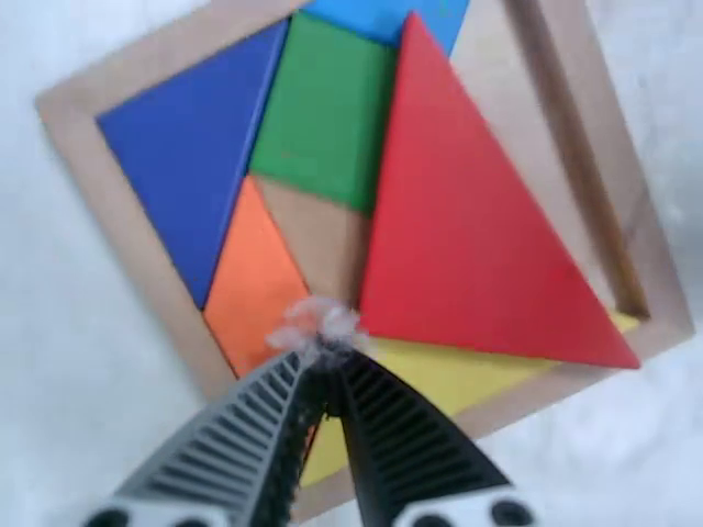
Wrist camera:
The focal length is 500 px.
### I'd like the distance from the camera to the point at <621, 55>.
4.4 in

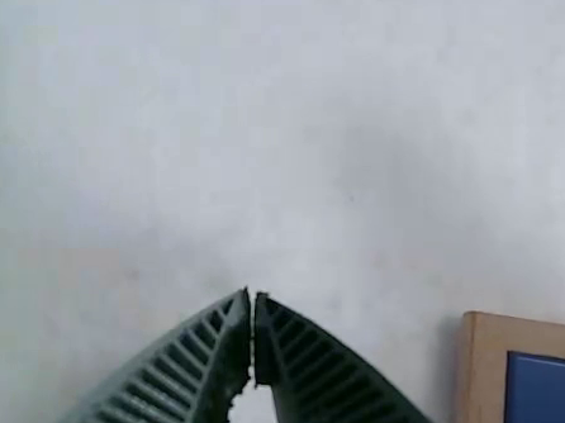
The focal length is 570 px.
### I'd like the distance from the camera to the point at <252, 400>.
5.9 in

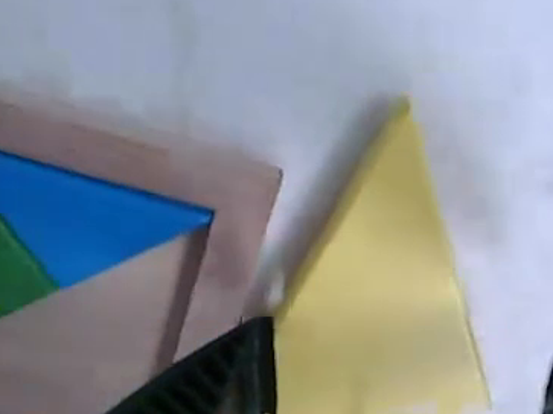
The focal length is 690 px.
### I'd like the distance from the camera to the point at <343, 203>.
5.5 in

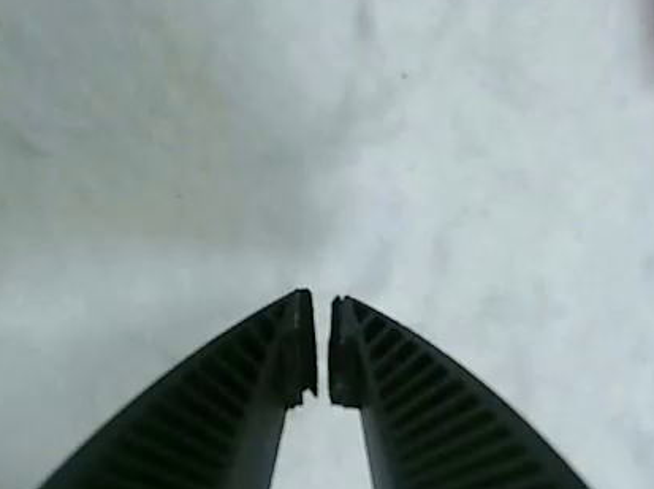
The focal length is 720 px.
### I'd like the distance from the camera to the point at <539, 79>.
5.2 in

